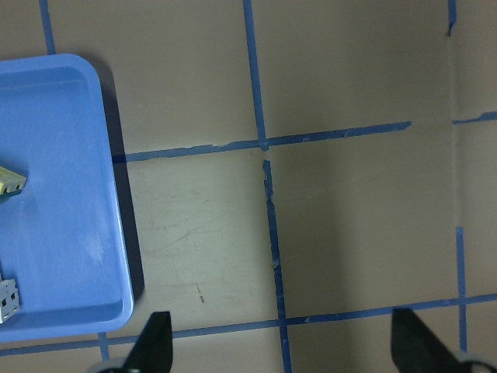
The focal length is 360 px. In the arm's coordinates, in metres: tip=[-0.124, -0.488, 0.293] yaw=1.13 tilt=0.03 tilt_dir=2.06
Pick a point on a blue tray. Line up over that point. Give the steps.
Blue tray: at (63, 249)
Where the gripper would land: (257, 212)
Gap right in the picture ~ -0.249 m
Gap up in the picture ~ -0.040 m
Picture right, in the arm's axes = (cos(yaw), sin(yaw)) = (cos(1.13), sin(1.13)) = (0.427, 0.904)
Picture up, in the arm's axes = (-sin(yaw), cos(yaw)) = (-0.904, 0.427)
Move = gap right * picture right + gap up * picture up = -0.249 * (0.427, 0.904) + (-0.040) * (-0.904, 0.427) = (-0.070, -0.242) m
Goal = tip + move = (-0.124, -0.488) + (-0.070, -0.242) = (-0.194, -0.730) m
Distance to move = sqrt((-0.070)**2 + (-0.242)**2) = 0.252 m
Lined up before the move (within 0.02 m)? 0.252 >= 0.02, so no
